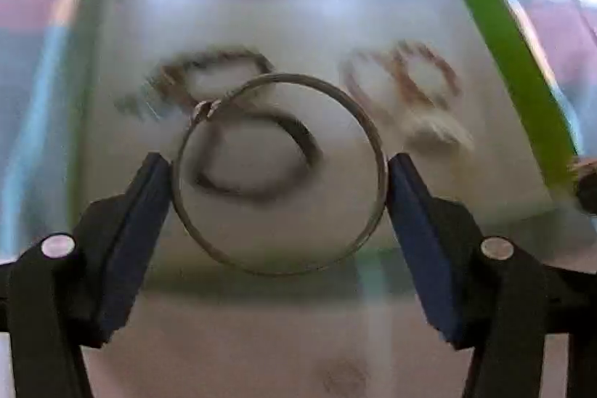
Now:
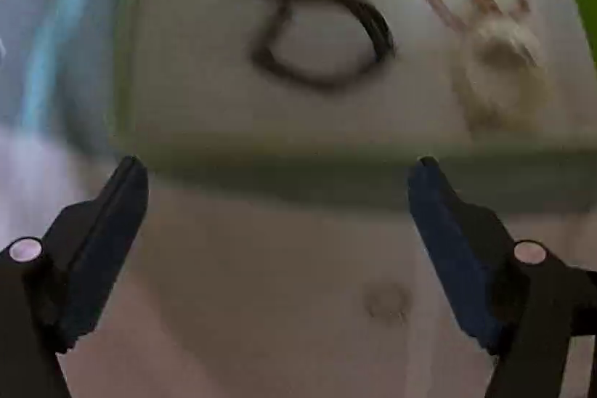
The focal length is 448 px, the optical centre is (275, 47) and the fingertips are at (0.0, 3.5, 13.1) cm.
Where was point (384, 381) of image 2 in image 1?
out of view
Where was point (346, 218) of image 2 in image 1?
[293, 310]
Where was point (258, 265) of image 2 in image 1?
[218, 357]
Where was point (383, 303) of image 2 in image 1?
[340, 379]
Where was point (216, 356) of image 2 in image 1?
out of view
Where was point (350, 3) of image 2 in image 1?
[277, 118]
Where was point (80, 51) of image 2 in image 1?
[43, 181]
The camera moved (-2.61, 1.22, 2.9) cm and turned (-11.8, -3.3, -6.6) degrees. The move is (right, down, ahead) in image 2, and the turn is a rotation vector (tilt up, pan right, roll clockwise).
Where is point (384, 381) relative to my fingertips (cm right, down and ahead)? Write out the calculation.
Same point in image 1: out of view, so can't triangulate
Depth ~ 17.0 cm
Right of the camera ~ 5.4 cm
Down from the camera ~ 16.5 cm
From the fingertips = (right, down, depth) - fingertips = (5.4, 16.5, 17.0) - (0.0, 3.5, 13.1) = (5.4, 13.0, 3.9) cm
Would the fingertips close on that exact spot? no
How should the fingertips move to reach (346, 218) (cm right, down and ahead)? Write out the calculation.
Same point in image 1: (293, 310)
Lens distortion: too large to triangulate
Depth ~ 20.5 cm
Right of the camera ~ 3.5 cm
Down from the camera ~ 8.4 cm
From the fingertips = (right, down, depth) - fingertips = (3.5, 8.4, 20.5) - (0.0, 3.5, 13.1) = (3.5, 4.9, 7.4) cm
Would the fingertips close on that exact spot? no
